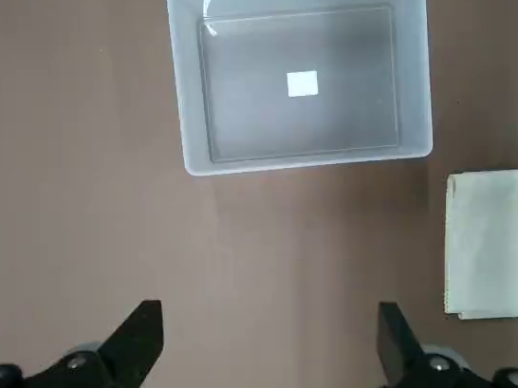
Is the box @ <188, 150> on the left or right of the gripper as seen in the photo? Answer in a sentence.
To grasp the box @ <188, 150>, the jaws have to slide left.

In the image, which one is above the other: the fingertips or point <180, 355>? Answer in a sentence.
The fingertips appear above point <180, 355> in the image.

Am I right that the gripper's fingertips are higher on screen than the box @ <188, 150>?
No.

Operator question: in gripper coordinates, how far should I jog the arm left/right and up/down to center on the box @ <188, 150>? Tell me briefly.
Move 13.3 cm left and 5.8 cm up.

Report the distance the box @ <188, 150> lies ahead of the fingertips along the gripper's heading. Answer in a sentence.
Along the gripper's pointing direction, the box @ <188, 150> lies ahead of the fingertips by 33.5 cm.

